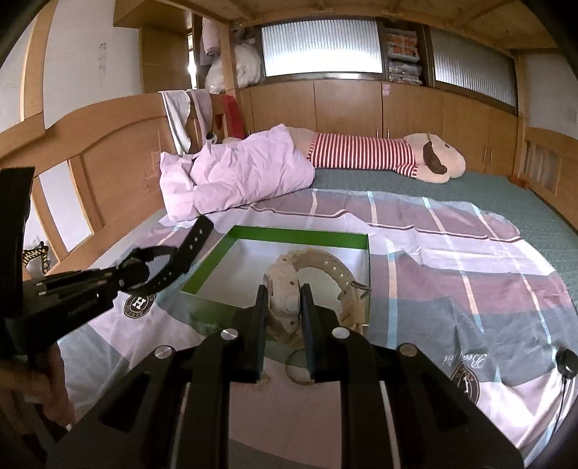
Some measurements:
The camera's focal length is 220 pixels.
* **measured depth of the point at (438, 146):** 802 millimetres
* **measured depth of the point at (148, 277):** 177 millimetres
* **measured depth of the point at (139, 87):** 1439 millimetres
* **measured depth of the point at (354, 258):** 416 millimetres
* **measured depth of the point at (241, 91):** 1121 millimetres
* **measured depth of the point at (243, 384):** 241 millimetres
